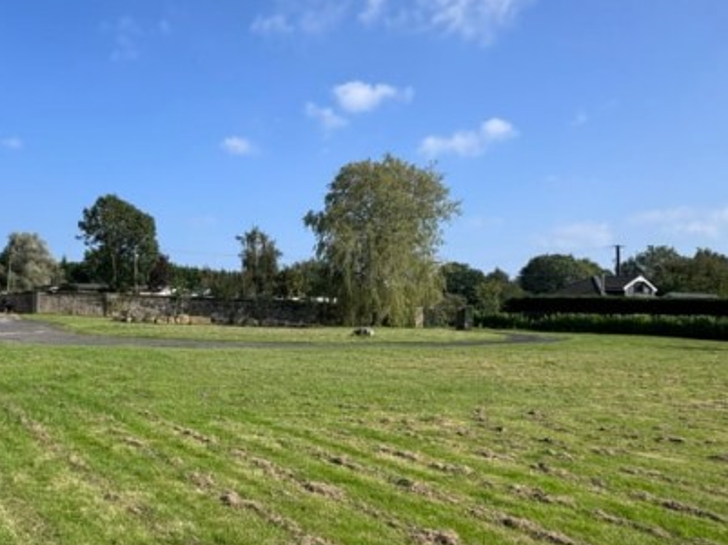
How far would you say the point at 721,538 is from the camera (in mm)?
5734

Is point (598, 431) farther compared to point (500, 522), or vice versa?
point (598, 431)

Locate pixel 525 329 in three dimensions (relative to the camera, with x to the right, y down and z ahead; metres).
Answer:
(9.48, 3.71, 46.87)

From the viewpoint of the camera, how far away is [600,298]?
161 ft

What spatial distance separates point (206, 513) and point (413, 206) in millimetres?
43250

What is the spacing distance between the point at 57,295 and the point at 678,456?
50.1m

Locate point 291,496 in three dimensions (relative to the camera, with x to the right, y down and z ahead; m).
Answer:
(-0.64, 1.93, 5.94)

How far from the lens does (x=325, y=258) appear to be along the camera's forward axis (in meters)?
47.6

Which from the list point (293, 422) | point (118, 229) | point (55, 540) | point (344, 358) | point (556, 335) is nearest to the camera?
point (55, 540)

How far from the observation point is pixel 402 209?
4752 centimetres

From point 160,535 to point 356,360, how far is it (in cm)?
1557

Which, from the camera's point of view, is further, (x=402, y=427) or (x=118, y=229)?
(x=118, y=229)

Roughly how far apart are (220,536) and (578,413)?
8329 millimetres

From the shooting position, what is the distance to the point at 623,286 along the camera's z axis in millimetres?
68359

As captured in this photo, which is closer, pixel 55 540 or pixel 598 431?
pixel 55 540

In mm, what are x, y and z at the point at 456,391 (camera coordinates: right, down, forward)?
(1626, 2304, 14014)

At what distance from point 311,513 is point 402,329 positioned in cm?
3748

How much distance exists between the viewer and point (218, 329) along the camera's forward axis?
35.7 meters

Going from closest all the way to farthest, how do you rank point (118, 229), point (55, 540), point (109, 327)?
point (55, 540) < point (109, 327) < point (118, 229)

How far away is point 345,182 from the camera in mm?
48365

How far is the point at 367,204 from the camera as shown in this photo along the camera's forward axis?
4766 centimetres

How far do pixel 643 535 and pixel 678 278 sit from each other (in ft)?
266

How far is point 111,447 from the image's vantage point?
284 inches
